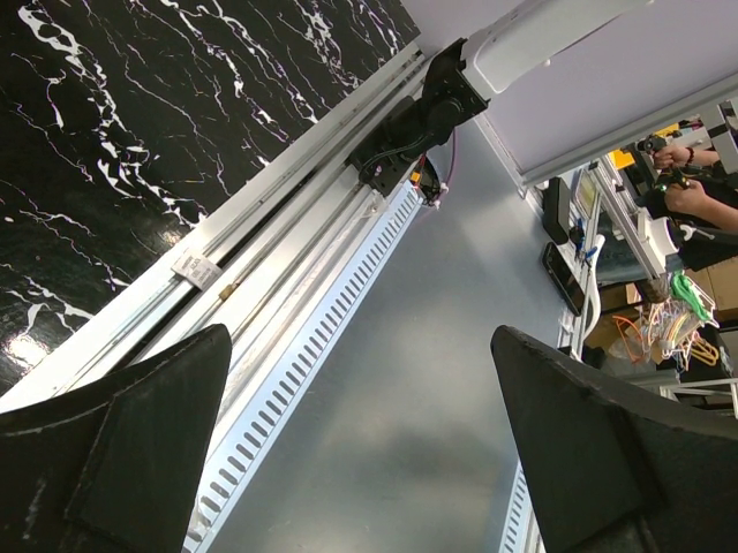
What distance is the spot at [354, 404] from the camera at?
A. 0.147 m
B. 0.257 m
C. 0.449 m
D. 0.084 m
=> C
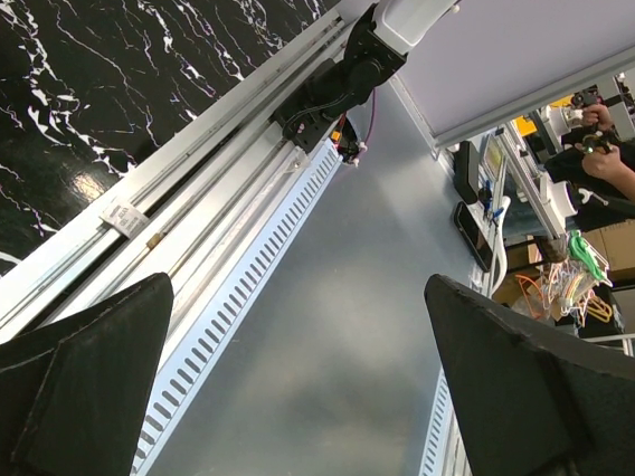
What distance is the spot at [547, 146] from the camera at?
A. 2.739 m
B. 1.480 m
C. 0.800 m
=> B
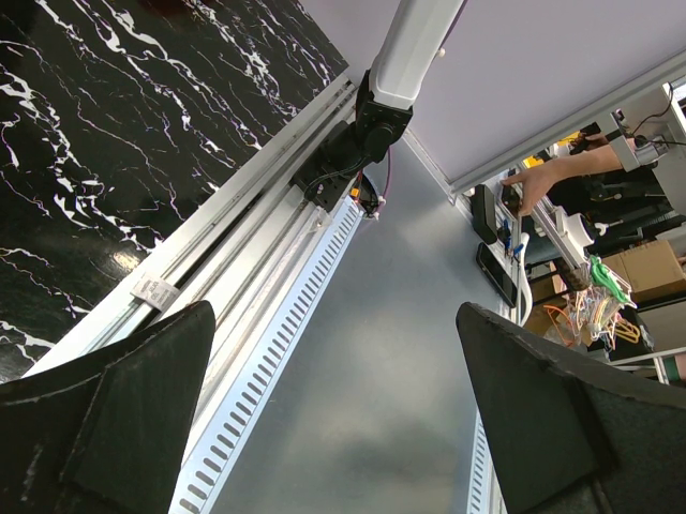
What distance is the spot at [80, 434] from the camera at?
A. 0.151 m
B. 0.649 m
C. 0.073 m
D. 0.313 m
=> C
